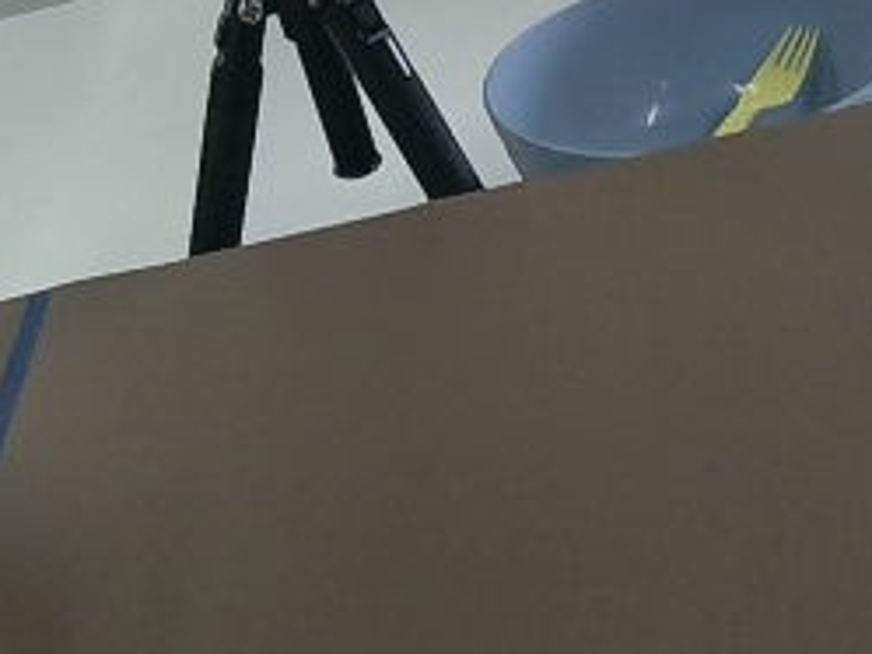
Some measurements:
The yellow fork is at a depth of 79 centimetres.
